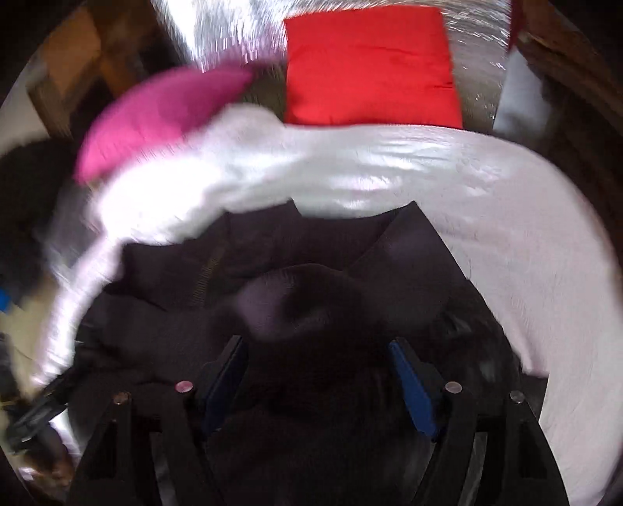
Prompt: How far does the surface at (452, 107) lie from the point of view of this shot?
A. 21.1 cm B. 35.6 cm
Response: B.

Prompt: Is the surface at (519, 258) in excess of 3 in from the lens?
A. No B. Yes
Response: B.

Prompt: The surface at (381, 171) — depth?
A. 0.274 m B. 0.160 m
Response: A.

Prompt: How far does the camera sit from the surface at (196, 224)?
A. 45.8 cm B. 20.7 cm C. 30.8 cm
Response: C.

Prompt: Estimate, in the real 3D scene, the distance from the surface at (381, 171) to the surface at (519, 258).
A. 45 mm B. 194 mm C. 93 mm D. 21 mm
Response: B.

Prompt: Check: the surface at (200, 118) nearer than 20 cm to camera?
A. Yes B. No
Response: B.

